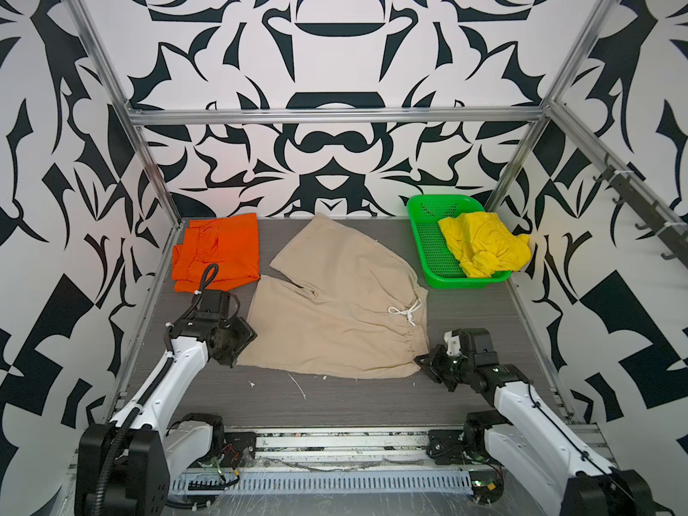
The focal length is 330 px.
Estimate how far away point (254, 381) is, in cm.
86.0
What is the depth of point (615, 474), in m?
0.42
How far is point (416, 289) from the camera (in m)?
1.02
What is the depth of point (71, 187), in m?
0.76
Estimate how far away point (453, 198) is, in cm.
119.1
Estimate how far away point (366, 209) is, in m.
1.26
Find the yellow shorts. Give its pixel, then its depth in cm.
(484, 246), 100.5 cm
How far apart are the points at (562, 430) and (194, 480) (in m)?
0.73
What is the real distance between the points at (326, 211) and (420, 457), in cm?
84.5
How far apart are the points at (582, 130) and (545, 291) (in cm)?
44.8
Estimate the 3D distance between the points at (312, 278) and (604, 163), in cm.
78.1
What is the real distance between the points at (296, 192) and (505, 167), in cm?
73.0
